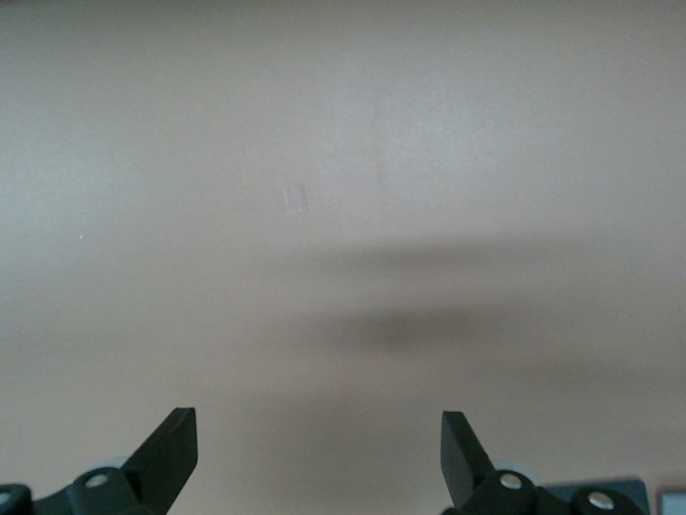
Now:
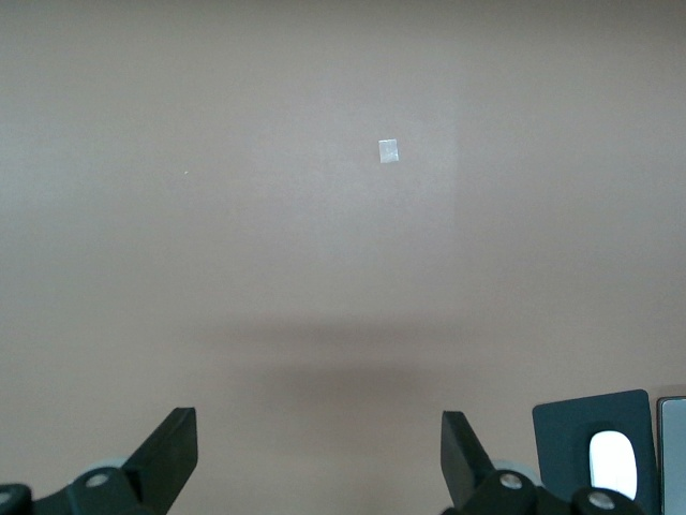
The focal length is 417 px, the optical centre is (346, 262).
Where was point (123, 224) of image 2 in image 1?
[33, 296]
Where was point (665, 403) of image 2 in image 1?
[668, 498]
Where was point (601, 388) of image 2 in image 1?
[582, 474]
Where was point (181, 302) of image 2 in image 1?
[101, 373]
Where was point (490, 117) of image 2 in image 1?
[418, 149]
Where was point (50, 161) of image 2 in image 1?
out of view
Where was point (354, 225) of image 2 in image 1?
[266, 289]
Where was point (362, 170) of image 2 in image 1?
[269, 225]
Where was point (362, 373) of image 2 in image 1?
[294, 450]
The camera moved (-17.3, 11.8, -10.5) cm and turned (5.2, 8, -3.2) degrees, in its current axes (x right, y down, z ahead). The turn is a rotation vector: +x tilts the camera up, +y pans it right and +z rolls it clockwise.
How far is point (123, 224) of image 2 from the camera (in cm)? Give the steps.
In image 1: (33, 296)
Lens distortion: small
With the camera's turn undone = (33, 296) rotated by (-5.2, -8, 3.2) degrees = (-76, 320)
Shift in x = -76 - 123 = -199 px
Pixels from centre = -76 - 346 = -422 px
Depth = (focal length · move right - pixels from centre · move ahead) / shift = (417 · (-17.3) - (-422) · (-10.5)) / (-199) = (-7214.1 - 4431) / (-199) = -11645.1 / (-199) = 58.5 cm
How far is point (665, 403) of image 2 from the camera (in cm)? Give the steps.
In image 1: (668, 498)
Lens distortion: small
With the camera's turn undone = (668, 498) rotated by (-5.2, -8, 3.2) degrees = (585, 542)
Shift in y = 542 - 403 = 139 px
Pixels from centre = 542 - 262 = 280 px
Depth = (focal length · move down - pixels from centre · move ahead) / shift = (417 · 11.8 - 280 · (-10.5)) / 139 = (4920.6 - (-2940)) / 139 = 7860.6 / 139 = 56.6 cm
